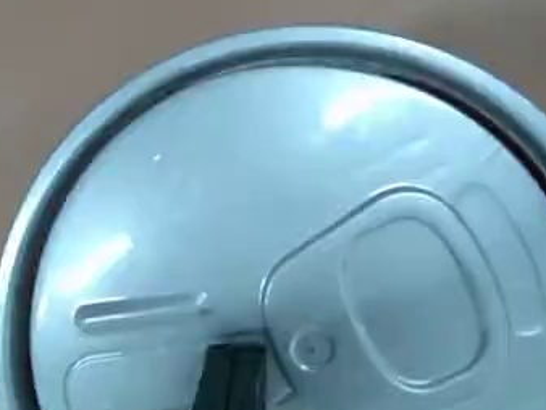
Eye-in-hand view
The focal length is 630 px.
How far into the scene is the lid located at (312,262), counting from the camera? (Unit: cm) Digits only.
15.4
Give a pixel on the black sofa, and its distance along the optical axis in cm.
not in view
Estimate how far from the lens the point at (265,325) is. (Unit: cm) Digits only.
15.5
